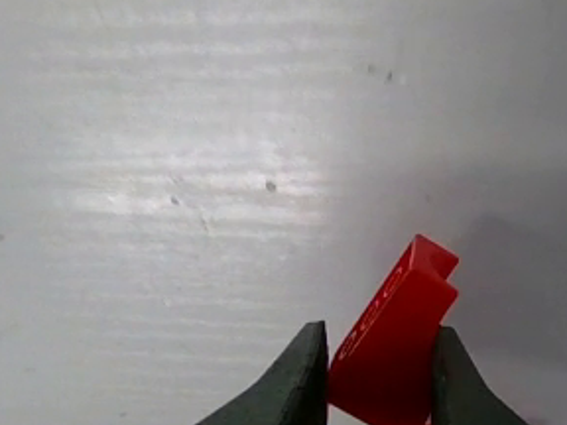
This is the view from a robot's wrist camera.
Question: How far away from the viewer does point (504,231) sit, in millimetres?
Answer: The camera is 164 mm from point (504,231).

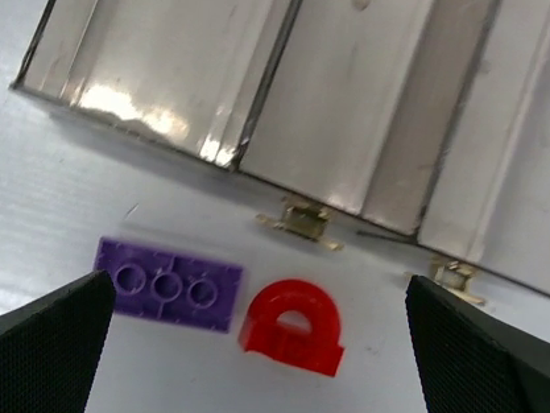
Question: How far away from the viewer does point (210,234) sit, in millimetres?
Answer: The camera is 249 mm from point (210,234).

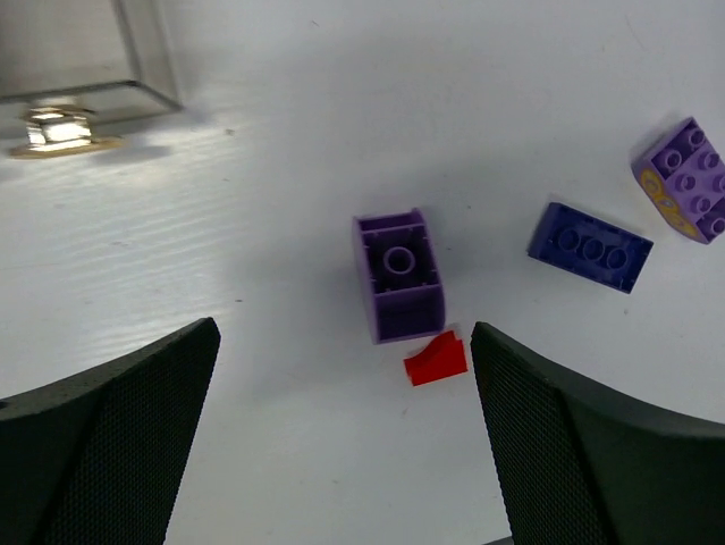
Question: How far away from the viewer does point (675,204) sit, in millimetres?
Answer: The camera is 237 mm from point (675,204).

